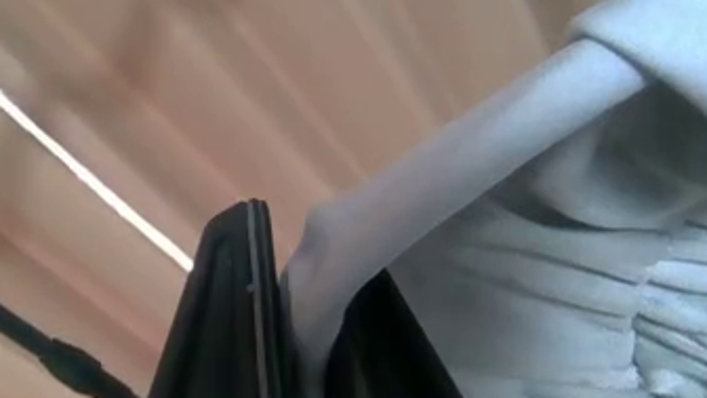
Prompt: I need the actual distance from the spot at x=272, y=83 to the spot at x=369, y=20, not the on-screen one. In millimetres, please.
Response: 154 mm or so.

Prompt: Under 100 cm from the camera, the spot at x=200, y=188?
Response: Yes.

